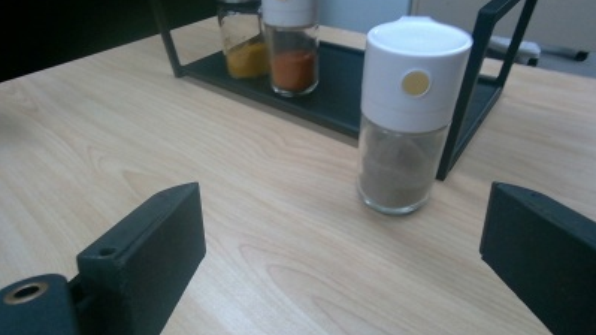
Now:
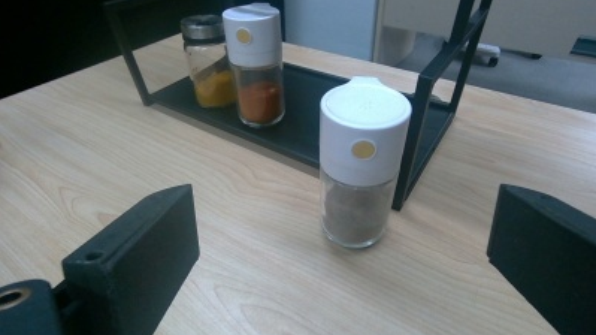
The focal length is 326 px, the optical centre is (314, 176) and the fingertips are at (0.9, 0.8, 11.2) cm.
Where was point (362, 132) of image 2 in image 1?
[416, 60]
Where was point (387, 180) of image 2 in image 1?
[439, 126]
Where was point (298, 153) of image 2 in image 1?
[332, 119]
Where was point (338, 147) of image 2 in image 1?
[386, 82]
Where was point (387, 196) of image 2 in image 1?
[435, 154]
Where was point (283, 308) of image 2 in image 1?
[313, 271]
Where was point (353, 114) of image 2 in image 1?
[405, 43]
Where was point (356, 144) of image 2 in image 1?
[408, 75]
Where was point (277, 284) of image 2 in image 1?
[307, 247]
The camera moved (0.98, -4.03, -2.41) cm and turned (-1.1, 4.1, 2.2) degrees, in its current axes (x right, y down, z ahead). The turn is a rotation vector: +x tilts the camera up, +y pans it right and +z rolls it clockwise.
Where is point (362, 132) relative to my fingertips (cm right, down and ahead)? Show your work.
Same point in image 1: (416, 60)
Lens distortion: small
With the camera's turn undone = (416, 60) rotated by (1.1, -4.1, -2.2) degrees = (387, 52)
Disparity in y = 52 - 132 = -80 px
Pixels from centre = 52 - 176 = -124 px
Depth = (focal length * move down - pixels from centre * move ahead) / disparity = (326 * (-4.03) - (-124) * (-2.41)) / (-80) = (-1313.78 - 298.84) / (-80) = -1612.62 / (-80) = 20.2 cm
Right of the camera = (x - centre x) * depth / focal length = (362 - 314) * 20.2 / 326 = 3.0 cm
Down from the camera = (y - centre y) * depth / focal length = (132 - 176) * 20.2 / 326 = -2.7 cm
Offset = (right, down, depth) - fingertips = (3.0, -2.7, 20.2) - (0.9, 0.8, 11.2) = (2.1, -3.5, 9.0) cm
Between the fingers? no
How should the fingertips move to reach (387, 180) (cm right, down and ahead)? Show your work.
Same point in image 1: (439, 126)
Lens distortion: small
With the camera's turn undone = (439, 126) rotated by (1.1, -4.1, -2.2) degrees = (411, 117)
Disparity in y = 117 - 180 = -63 px
Pixels from centre = 117 - 176 = -59 px
Depth = (focal length * move down - pixels from centre * move ahead) / disparity = (326 * (-4.03) - (-59) * (-2.41)) / (-63) = (-1313.78 - 142.19) / (-63) = -1455.97 / (-63) = 23.1 cm
Right of the camera = (x - centre x) * depth / focal length = (387 - 314) * 23.1 / 326 = 5.2 cm
Down from the camera = (y - centre y) * depth / focal length = (180 - 176) * 23.1 / 326 = 0.3 cm
Offset = (right, down, depth) - fingertips = (5.2, 0.3, 23.1) - (0.9, 0.8, 11.2) = (4.3, -0.5, 11.9) cm
Between the fingers? no
